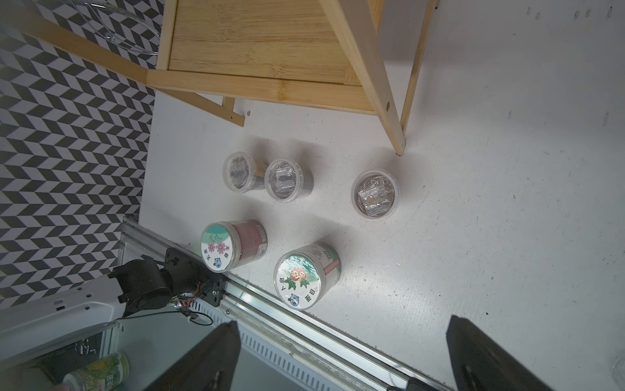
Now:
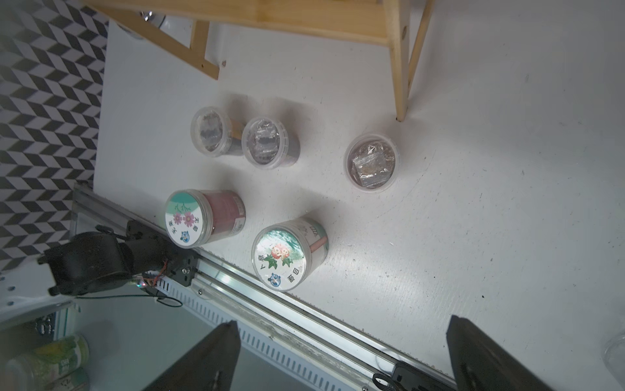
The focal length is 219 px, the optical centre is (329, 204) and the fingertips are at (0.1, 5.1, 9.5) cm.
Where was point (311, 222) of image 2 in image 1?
[324, 247]
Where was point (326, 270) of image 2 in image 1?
[340, 290]
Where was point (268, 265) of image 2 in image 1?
[288, 286]
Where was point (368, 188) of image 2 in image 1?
[373, 217]
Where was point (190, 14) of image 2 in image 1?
[226, 95]
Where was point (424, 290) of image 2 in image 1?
[431, 307]
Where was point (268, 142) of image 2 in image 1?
[286, 179]
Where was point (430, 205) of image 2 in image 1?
[431, 229]
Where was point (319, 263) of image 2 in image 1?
[333, 283]
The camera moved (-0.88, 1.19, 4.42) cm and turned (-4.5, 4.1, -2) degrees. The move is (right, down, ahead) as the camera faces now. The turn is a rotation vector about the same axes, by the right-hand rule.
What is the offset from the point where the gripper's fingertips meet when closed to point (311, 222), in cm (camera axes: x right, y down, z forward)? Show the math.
Match in image 1: (324, 247)
Lens distortion: small
Corrected for the turn = (324, 247) rotated by (4.5, -4.1, 2) degrees = (307, 229)
Shift in y = 229 - 222 = 7 px, too small to triangulate
Depth by eye ~ 33.7 cm
Right of the camera ~ -2.9 cm
Down from the camera ~ 2.6 cm
Offset = (right, down, depth) - fingertips = (-2.9, 2.6, 33.7) - (0.1, 5.1, 9.5) = (-3.0, -2.5, 24.2) cm
Would the fingertips close on that exact spot? no
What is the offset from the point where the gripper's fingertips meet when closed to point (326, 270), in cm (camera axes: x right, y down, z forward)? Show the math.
Match in image 1: (340, 290)
Lens distortion: small
Corrected for the turn = (340, 290) rotated by (4.5, -4.1, 2) degrees = (322, 271)
Shift in x = 322 - 326 = -4 px, too small to triangulate
Depth by eye ~ 35.3 cm
Right of the camera ~ -0.5 cm
Down from the camera ~ 9.9 cm
Offset = (right, down, depth) - fingertips = (-0.5, 9.9, 35.3) - (0.1, 5.1, 9.5) = (-0.6, 4.8, 25.8) cm
Would the fingertips close on that exact spot? no
